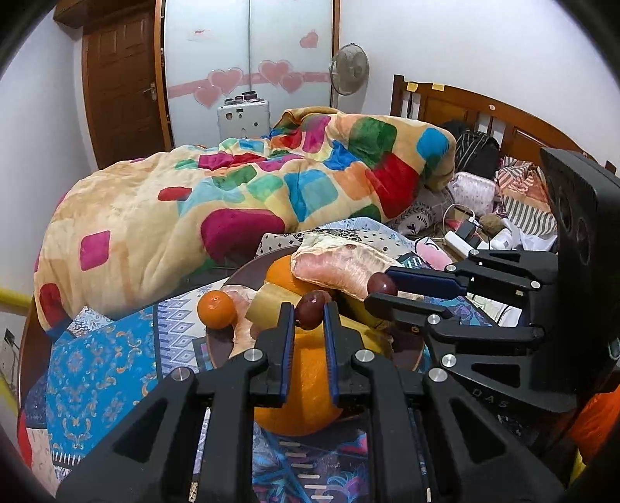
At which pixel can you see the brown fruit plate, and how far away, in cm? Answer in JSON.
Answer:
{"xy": [248, 271], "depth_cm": 24.5}

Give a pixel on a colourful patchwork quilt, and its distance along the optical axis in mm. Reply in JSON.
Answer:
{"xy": [271, 194], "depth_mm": 489}

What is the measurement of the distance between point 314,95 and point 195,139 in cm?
109.5

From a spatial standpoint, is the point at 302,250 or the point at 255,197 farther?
the point at 255,197

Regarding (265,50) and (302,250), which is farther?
(265,50)

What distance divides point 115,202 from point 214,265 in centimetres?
35.9

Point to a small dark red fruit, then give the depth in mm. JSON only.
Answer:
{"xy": [310, 308], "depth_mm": 117}

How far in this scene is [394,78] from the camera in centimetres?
127.7

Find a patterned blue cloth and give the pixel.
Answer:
(101, 368)

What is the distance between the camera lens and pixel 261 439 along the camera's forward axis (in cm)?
13.0

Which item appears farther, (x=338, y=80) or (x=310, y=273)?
(x=338, y=80)

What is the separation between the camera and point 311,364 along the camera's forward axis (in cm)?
11.3

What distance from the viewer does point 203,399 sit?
0.06m

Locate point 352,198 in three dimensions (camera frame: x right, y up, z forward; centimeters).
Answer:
(9.4, 11.4, 51.6)

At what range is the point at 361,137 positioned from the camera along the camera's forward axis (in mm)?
628

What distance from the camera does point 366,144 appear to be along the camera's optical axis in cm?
62.4

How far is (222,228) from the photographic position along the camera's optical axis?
37.2 centimetres

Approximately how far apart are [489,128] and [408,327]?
1342 mm

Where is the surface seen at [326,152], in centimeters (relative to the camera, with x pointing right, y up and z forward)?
(5.2, 31.3, 72.4)

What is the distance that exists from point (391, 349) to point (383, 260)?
7.2 cm

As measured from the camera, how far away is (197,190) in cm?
44.1

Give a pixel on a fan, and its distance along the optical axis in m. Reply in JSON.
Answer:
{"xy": [349, 70], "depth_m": 1.313}
